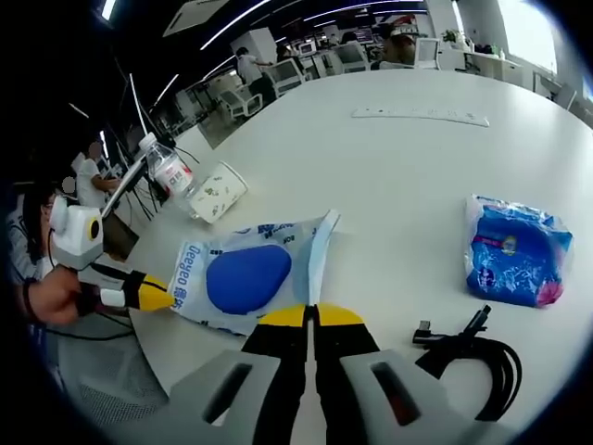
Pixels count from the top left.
What's the 3D distance pixel x=266, y=312 to the long white strip at x=422, y=115? (in mm) Digits only.
399

Give an estimate of the distance between pixel x=370, y=270 and the pack at x=243, y=276. (in mm) Digits only.
118

distance camera the pack at x=243, y=276
(in mm) Digits only.
178

Judging from the image, how far is pixel x=218, y=71 from pixel x=152, y=316? (in mm) Digits only.
5883

what is distance between pixel x=421, y=180 and pixel x=465, y=271
(in mm) Digits only.
118

At what distance from the camera does the long white strip at x=422, y=115 appear? (in mm) Digits only.
287

Which is nearer to us in this shot, pixel x=266, y=312 or pixel x=218, y=71?
pixel x=266, y=312

